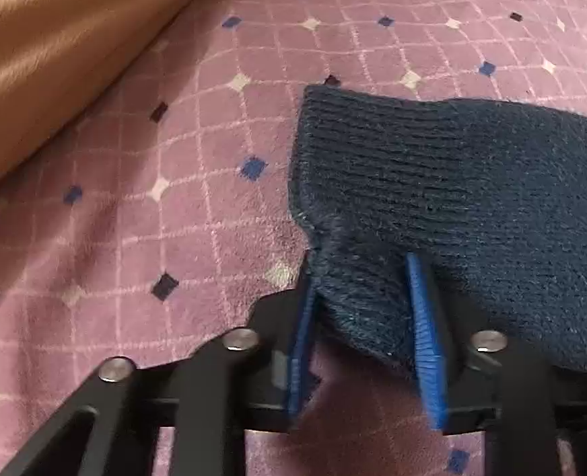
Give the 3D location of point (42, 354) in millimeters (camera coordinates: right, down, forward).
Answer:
(-78, 39, 108)

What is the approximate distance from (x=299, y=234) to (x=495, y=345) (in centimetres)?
6.8

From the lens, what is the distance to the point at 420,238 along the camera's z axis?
0.118m

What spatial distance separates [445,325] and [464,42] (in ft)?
0.459

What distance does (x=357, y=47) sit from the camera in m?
0.158

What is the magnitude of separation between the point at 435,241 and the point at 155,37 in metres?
0.139

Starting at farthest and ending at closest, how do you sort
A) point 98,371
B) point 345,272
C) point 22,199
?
point 22,199 > point 345,272 > point 98,371

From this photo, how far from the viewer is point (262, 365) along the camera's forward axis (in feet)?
0.264

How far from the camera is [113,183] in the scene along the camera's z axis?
13.2 centimetres

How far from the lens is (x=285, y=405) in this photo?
0.071m

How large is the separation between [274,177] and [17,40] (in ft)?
0.345

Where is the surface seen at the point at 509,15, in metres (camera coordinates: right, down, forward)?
(0.109, -0.113, 0.171)

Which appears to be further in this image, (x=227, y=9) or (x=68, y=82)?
(x=227, y=9)

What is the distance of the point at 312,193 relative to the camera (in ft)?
0.398

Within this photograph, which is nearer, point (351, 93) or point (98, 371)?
point (98, 371)

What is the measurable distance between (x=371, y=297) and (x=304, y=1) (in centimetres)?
13.9

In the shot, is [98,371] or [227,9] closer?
[98,371]

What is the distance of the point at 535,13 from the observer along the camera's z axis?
0.173 metres

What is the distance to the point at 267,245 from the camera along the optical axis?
0.125m

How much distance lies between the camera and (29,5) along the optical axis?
10.9 centimetres

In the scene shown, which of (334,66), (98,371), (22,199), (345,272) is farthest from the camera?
(334,66)

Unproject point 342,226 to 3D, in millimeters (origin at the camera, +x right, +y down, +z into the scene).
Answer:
(14, -3, 117)

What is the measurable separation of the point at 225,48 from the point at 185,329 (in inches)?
4.27
